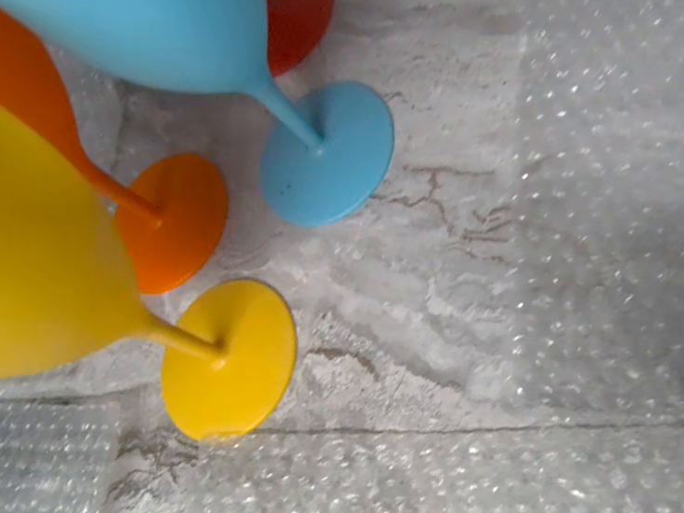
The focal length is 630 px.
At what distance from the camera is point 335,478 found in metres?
0.269

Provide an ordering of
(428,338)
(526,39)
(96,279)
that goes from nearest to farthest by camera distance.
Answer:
(96,279), (428,338), (526,39)

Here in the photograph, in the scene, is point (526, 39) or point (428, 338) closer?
point (428, 338)

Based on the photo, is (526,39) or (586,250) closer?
(586,250)

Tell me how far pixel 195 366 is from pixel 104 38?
14.6 cm

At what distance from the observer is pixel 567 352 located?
23.7cm

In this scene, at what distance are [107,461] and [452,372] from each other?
17.3cm

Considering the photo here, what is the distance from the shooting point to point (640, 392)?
8.49 inches

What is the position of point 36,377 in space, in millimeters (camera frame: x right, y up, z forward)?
(-152, -63, 381)

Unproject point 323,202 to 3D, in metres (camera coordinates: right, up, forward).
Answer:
(-0.005, 0.023, 0.329)

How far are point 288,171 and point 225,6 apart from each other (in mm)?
114

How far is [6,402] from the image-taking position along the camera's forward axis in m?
0.386

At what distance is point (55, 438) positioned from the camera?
13.90 inches

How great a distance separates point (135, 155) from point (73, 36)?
7.04 inches

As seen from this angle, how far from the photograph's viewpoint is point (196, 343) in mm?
313

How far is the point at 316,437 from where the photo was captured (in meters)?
0.281

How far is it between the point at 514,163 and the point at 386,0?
125 millimetres

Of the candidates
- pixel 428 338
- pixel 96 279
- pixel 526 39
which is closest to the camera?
pixel 96 279

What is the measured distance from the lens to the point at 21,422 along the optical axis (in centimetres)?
37.3

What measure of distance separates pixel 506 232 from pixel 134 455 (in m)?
0.203

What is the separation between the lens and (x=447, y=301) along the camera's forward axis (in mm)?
274

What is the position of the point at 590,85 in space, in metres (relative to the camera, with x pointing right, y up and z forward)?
(0.112, 0.073, 0.278)
